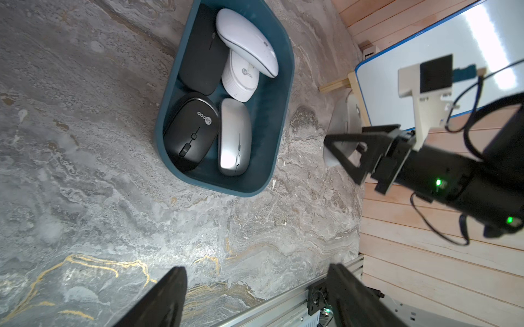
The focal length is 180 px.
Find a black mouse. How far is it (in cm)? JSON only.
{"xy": [191, 130], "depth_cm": 22.1}
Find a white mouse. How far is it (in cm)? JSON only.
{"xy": [241, 35], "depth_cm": 23.8}
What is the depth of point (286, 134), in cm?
38.6
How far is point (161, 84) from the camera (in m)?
0.226
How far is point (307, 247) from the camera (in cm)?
45.7
